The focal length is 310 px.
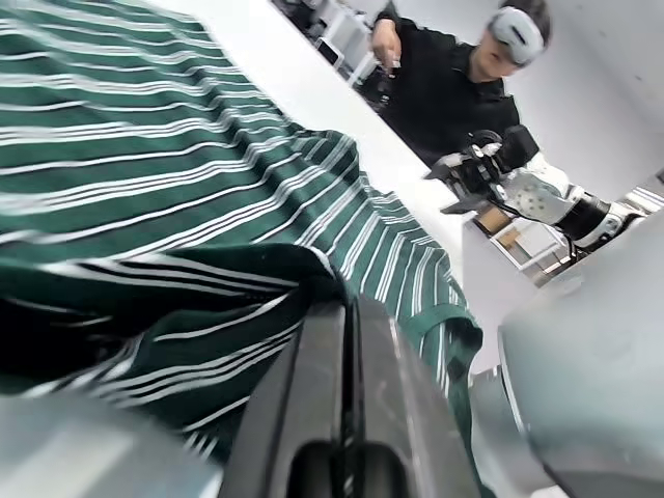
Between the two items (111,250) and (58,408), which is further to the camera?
(111,250)

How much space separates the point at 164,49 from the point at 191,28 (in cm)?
9.2

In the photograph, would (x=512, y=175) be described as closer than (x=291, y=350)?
No

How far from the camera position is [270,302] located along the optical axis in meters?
0.089

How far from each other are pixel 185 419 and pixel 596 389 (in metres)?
0.186

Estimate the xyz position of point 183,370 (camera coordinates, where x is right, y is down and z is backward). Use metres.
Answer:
(-0.039, 0.025, -0.079)

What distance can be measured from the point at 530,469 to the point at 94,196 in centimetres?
28.3

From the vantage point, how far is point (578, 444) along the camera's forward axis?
152 mm

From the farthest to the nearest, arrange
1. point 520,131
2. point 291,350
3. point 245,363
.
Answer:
point 520,131 > point 245,363 > point 291,350

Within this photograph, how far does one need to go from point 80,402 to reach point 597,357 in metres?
0.220

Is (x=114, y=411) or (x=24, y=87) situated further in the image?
(x=24, y=87)

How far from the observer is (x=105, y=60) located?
225 millimetres

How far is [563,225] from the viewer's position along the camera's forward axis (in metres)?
0.425

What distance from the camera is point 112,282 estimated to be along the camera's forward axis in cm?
6.9

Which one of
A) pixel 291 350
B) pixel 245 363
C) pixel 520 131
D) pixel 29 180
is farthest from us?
pixel 520 131

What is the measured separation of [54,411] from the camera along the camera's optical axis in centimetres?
6.3

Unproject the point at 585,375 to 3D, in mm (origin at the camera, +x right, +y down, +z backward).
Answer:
(130, 55, -166)

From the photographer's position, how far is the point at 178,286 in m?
0.077

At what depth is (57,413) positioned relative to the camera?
0.063m

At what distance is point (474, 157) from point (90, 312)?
462 mm

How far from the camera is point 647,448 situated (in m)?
0.130

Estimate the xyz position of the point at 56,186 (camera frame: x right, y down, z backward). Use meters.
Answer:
(-0.125, -0.037, -0.138)

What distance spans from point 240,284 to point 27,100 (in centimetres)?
17.3
